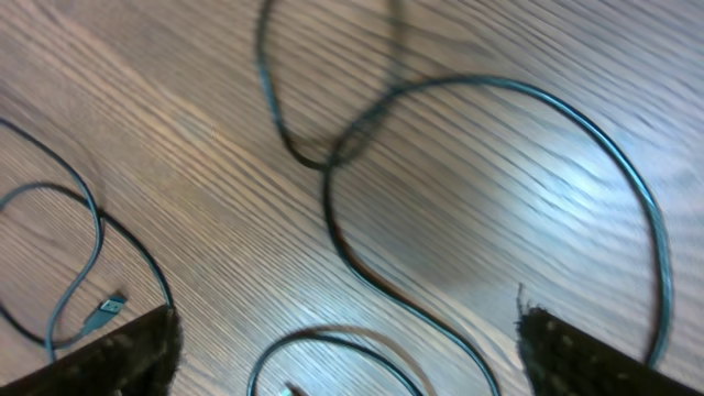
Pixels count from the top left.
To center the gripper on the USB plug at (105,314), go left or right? Should be left.
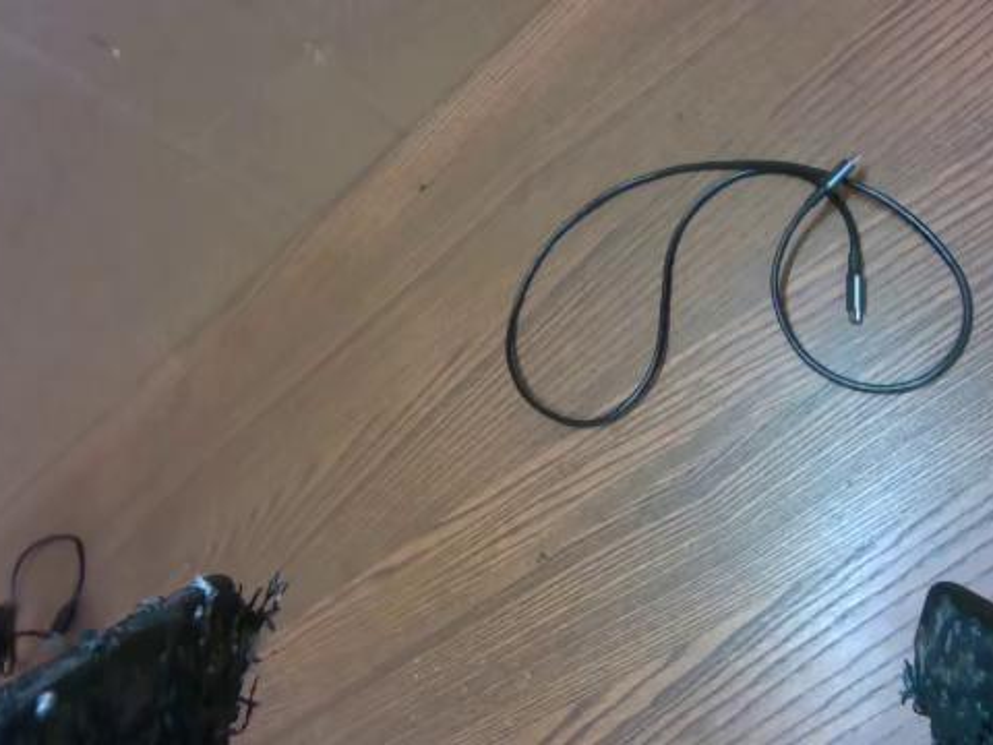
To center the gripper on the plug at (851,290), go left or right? Should be right.
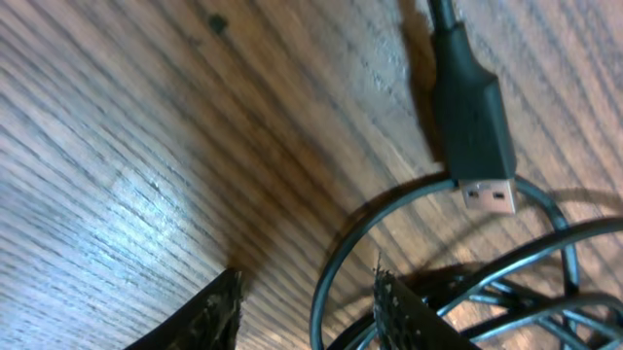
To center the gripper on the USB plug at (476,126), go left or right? Should be right.
